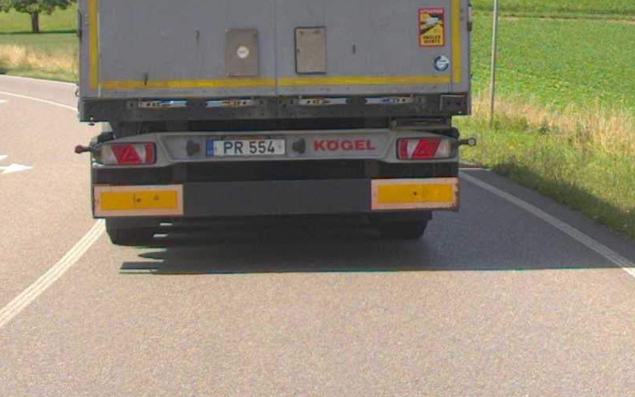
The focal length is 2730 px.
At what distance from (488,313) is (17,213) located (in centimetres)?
968

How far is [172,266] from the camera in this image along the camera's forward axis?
60.1ft

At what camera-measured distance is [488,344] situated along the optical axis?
13.7 meters

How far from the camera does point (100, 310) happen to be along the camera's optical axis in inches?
612

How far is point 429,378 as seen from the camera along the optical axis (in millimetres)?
12422

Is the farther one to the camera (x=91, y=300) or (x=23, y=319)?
(x=91, y=300)

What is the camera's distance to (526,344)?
45.1 feet

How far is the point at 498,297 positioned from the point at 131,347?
3.17 m

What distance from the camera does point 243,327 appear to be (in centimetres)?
1458

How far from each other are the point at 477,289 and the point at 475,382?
448 cm

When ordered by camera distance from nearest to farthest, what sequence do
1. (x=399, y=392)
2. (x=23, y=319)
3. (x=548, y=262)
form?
(x=399, y=392), (x=23, y=319), (x=548, y=262)

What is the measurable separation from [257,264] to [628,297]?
11.1 ft

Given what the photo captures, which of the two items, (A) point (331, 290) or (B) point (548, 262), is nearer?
(A) point (331, 290)

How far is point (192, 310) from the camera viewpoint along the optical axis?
15472 mm

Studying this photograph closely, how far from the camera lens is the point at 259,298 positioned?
53.3 ft

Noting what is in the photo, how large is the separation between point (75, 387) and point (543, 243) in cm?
828

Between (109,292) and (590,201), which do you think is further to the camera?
(590,201)

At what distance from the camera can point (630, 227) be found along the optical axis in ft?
71.2

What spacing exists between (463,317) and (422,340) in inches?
47.6

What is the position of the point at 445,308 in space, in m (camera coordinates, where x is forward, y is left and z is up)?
(15.60, -0.73, -0.62)

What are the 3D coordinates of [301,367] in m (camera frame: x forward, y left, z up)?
(13.02, 0.08, -0.79)

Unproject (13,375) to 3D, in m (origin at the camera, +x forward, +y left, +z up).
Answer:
(12.65, 1.40, -0.81)

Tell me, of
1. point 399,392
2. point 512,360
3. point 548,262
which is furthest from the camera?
point 548,262
